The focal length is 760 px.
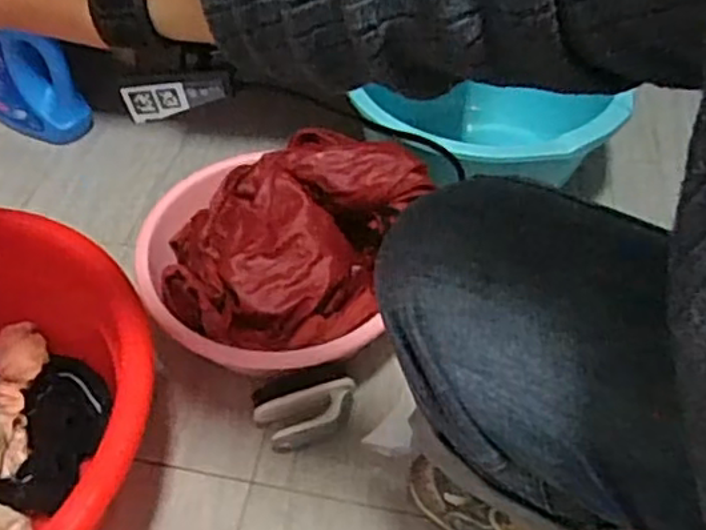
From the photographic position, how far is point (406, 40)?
32.1cm

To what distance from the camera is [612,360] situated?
42.6cm

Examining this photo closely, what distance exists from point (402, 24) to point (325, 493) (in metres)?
0.571

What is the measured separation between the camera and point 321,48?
13.26 inches

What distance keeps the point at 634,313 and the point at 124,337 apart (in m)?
0.441

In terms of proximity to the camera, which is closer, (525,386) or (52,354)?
(525,386)

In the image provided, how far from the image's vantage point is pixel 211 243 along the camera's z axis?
0.860 m

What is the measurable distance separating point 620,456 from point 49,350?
0.644 meters

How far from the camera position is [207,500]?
767 mm

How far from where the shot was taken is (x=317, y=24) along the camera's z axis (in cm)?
32.6

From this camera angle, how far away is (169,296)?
0.805 m

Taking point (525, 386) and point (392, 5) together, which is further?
point (525, 386)

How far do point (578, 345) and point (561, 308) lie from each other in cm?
2.2

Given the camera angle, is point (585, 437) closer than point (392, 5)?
No

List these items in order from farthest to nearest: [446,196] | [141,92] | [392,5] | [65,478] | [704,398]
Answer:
[65,478] > [446,196] > [141,92] > [392,5] > [704,398]

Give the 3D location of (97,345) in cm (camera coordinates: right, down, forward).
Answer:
(-28.0, 8.8, 82.2)

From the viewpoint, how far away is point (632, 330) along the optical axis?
42.3cm

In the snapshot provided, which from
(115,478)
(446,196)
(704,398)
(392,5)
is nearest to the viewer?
(704,398)

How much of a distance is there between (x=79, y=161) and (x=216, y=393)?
454 millimetres

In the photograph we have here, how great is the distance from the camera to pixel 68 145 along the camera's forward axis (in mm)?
1099

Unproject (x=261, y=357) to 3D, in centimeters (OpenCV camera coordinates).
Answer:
(-9.2, 9.3, 76.7)

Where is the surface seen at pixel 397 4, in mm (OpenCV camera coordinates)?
(18, -105, 307)

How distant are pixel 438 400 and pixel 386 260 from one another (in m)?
0.094
